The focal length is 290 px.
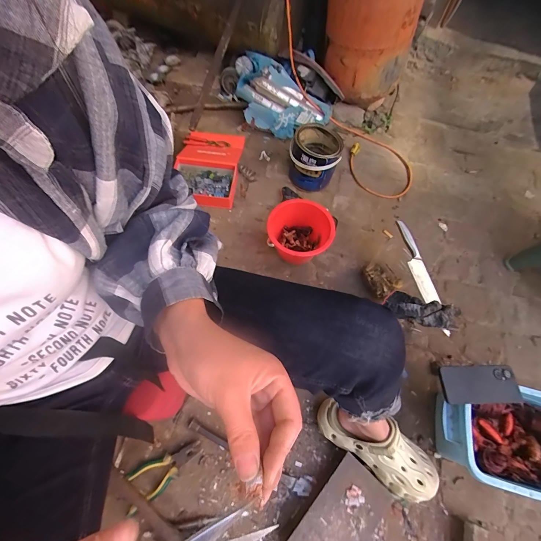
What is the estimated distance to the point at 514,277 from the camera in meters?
0.855

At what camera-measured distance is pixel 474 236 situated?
0.924 meters

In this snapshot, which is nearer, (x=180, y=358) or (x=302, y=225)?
(x=180, y=358)

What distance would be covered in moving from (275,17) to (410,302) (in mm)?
1037

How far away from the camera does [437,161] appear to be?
1067mm

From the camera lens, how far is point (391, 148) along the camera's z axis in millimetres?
1109

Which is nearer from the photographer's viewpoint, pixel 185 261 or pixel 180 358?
pixel 180 358

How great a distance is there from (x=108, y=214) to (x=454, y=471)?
849 millimetres

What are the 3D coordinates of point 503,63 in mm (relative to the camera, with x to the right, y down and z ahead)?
(892, -792, 1096)

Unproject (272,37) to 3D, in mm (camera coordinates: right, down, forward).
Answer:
(6, -826, 1014)

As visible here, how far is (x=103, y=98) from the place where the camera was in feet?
0.616

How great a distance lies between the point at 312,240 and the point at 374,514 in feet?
2.139

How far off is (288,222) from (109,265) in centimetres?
64.7

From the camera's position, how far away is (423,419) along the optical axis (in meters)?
0.702

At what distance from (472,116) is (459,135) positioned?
0.097m

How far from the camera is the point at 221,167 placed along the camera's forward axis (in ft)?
3.298

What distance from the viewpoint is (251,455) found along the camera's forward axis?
19.9 centimetres

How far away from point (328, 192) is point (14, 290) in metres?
0.935

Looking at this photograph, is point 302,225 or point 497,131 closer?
point 302,225

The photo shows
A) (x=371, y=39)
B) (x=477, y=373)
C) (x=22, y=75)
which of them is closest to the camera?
(x=22, y=75)

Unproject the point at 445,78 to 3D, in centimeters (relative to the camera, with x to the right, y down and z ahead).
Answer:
(79.8, -87.7, 130.4)

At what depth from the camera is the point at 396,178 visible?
1.039m

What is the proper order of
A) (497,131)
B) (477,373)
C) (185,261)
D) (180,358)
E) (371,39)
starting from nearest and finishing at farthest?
(180,358) → (185,261) → (477,373) → (371,39) → (497,131)
